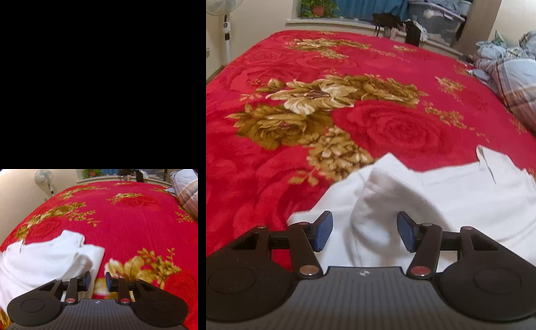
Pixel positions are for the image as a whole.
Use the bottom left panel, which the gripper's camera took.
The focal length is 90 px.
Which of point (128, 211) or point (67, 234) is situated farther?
point (128, 211)

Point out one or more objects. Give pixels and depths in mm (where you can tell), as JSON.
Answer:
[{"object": "standing fan", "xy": [44, 177]}, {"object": "garment", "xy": [40, 259]}, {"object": "blanket", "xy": [130, 224], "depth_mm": 299}]

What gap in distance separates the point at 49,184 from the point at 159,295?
2.274 m

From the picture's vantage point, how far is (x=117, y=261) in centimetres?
20.9

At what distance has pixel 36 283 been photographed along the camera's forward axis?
145 mm

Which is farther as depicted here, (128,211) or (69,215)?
(69,215)

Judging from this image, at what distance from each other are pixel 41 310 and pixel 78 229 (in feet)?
0.984

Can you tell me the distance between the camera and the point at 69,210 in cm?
46.8

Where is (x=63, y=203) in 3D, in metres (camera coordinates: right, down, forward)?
(-0.262, -0.364, 0.596)

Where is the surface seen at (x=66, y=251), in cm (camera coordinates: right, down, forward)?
(-7.4, -0.2, 21.2)

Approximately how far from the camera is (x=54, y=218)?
433mm

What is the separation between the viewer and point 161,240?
0.772ft

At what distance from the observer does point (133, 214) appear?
13.47 inches

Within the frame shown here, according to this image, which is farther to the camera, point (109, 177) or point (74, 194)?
point (109, 177)

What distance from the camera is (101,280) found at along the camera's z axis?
0.605 ft

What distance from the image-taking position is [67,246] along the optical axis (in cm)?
23.0

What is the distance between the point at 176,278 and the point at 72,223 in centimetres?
38.8

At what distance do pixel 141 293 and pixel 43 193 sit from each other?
2367mm
